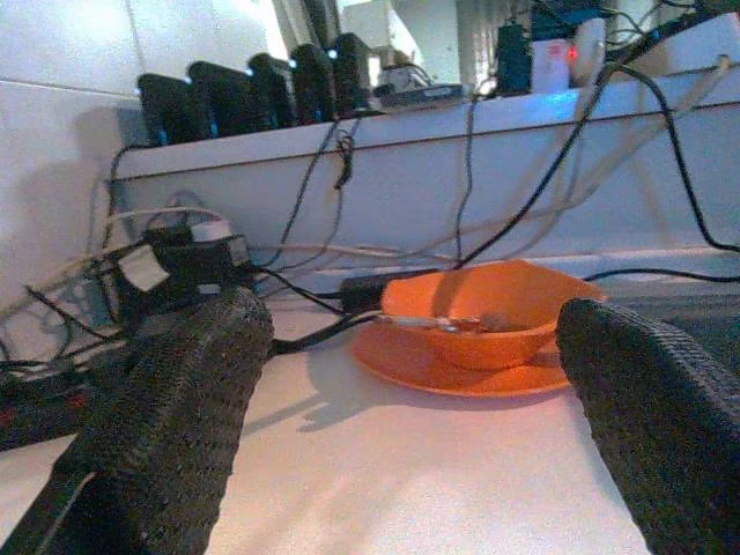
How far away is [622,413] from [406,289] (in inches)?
16.01

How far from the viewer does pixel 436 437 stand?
33.8 cm

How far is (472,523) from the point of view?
26.0cm

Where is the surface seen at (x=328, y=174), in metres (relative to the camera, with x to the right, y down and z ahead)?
(-0.061, -0.136, 0.619)

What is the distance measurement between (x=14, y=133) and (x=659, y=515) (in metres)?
0.74

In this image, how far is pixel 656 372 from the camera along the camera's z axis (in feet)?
0.22

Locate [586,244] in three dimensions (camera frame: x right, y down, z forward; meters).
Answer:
(0.262, -0.040, 0.575)

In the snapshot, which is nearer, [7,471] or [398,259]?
[7,471]

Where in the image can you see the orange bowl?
[480,325]

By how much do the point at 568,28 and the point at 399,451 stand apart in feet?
1.69

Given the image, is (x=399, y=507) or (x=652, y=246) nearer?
(x=399, y=507)

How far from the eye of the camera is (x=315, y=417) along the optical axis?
1.252ft

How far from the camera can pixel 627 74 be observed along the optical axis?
0.50 m

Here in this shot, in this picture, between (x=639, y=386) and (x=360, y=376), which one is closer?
(x=639, y=386)

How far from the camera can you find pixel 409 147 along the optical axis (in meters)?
0.58

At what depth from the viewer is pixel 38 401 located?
41.0 centimetres

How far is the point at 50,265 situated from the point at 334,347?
0.41 metres

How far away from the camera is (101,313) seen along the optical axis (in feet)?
2.13
